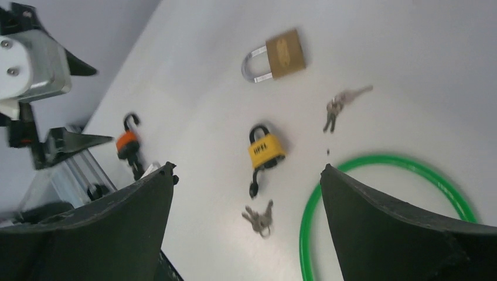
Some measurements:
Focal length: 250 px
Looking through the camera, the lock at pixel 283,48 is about 14.8 inches away.
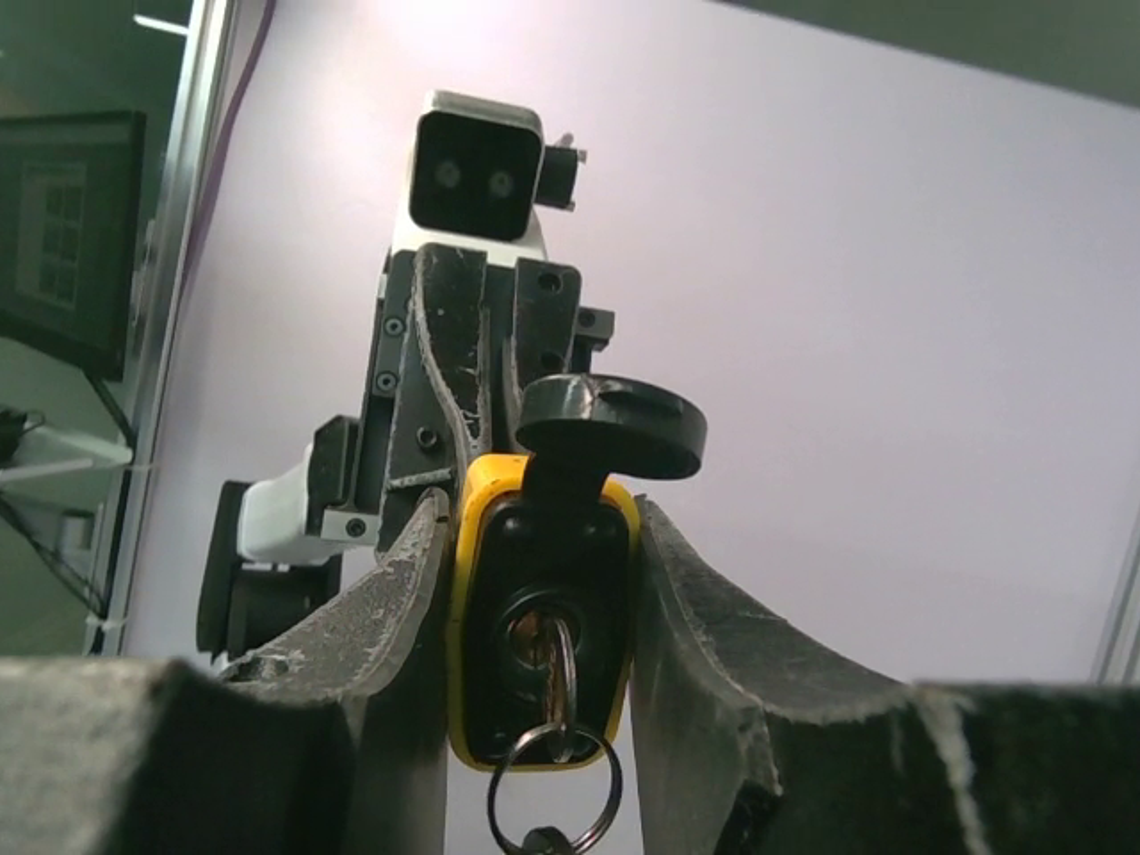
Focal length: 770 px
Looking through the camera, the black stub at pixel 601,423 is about 3.8 inches away.
